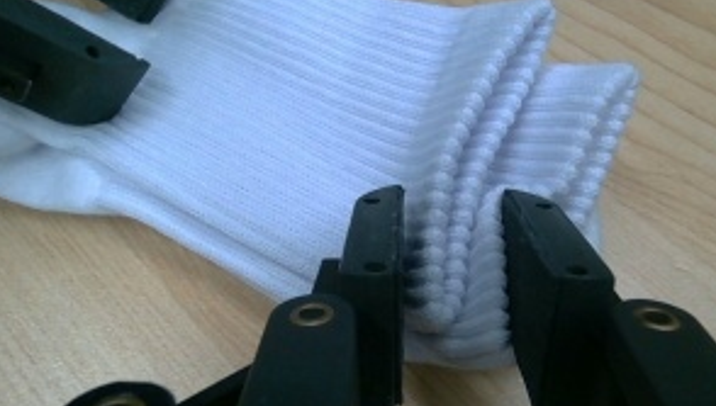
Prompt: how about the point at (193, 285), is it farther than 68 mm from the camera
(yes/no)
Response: Yes.

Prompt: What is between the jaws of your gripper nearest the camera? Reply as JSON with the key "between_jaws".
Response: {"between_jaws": "ribbed cuff of a white sock"}

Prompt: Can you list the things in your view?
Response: I can see white socks, a light wood-grain surface, the black jaws of my gripper, and another black gripper-like part at the upper left.

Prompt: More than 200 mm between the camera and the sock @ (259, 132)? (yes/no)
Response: No.

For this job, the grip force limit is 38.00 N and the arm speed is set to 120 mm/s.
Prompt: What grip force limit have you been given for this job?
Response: 38.00 N

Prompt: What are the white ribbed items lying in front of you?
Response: They are white socks, lying one on top of the other.

